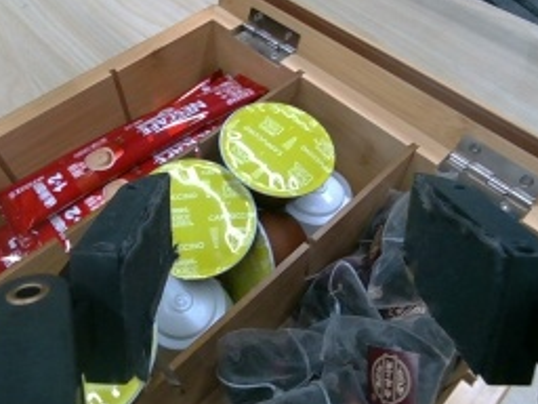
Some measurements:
Was the camera aimed too far left to have the wooden tea box at [425, 74] centred?
A: no
B: yes
-> B
In a mirror-image copy of the picture, is the small metal hinge at [484, 169] farther right than the lid at [276, 146]?
A: yes
B: no
-> B
A sideways reach starts at the small metal hinge at [484, 169] and ends at the lid at [276, 146]. Which image direction is that, left or right?
A: right
B: left
-> B
